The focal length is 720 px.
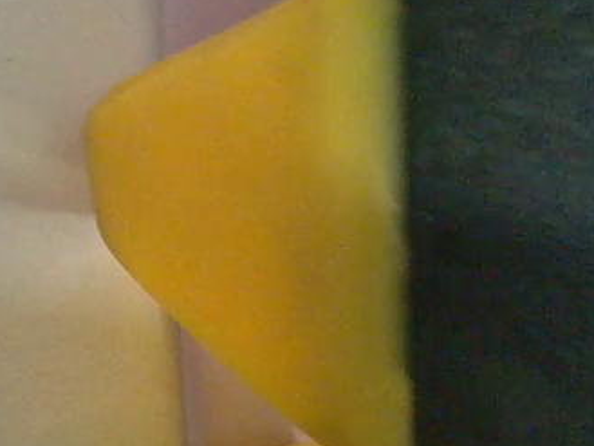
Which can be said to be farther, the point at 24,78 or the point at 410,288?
the point at 24,78

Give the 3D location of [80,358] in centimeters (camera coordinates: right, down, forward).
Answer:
(-2.3, 1.4, 7.6)

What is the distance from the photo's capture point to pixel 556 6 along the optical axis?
3.6 centimetres

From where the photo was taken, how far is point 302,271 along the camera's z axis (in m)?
0.047

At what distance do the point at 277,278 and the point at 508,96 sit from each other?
0.020 meters

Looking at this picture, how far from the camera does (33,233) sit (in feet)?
0.238

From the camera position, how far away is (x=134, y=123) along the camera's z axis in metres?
0.061

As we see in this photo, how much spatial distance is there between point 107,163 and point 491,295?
0.040m

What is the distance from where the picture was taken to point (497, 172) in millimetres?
39

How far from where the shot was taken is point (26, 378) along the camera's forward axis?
0.073m

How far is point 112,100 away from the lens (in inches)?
2.50

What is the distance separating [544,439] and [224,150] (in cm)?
2.8

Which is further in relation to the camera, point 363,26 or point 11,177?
point 11,177

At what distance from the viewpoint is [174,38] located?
0.080 metres

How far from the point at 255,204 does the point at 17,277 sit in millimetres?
35

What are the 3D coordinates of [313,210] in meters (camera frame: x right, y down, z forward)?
(0.001, -0.001, 0.044)

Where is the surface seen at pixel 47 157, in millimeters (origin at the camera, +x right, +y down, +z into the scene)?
(-25, -7, 73)

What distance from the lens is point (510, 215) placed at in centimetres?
4.0
